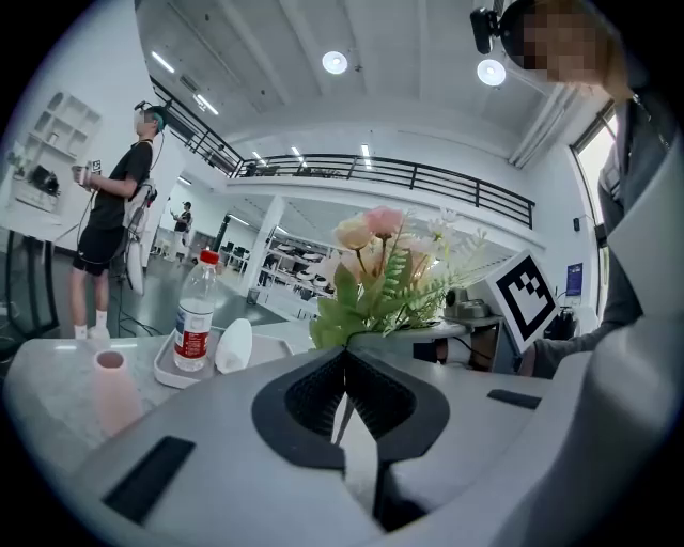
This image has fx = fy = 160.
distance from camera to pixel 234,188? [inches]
Around 156.4 in.
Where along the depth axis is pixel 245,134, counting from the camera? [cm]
Around 480.7 cm.
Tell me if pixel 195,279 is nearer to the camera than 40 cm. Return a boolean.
True
